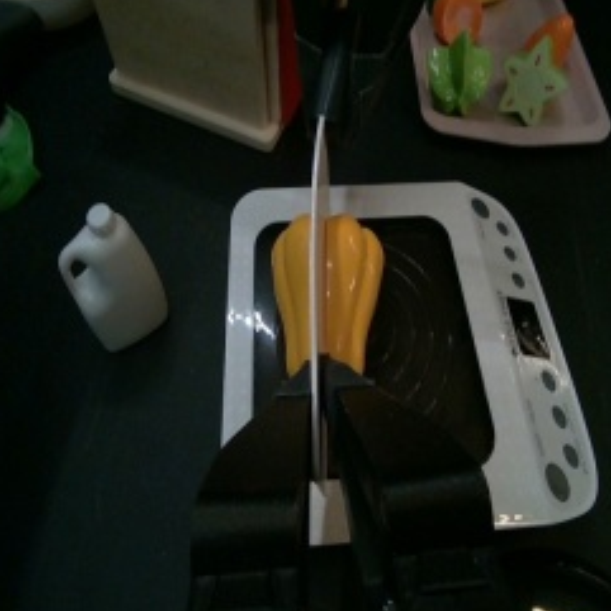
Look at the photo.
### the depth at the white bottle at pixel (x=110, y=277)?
8.2 in.

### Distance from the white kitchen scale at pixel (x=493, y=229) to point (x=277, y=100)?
6.6 in.

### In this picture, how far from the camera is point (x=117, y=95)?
13.8 in.

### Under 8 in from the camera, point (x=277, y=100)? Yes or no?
No.

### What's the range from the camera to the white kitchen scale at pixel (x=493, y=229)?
9.8 in.

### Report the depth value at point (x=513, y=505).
7.1 in.

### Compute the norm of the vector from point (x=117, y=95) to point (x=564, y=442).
15.2 in.

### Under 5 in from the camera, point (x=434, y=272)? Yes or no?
No.

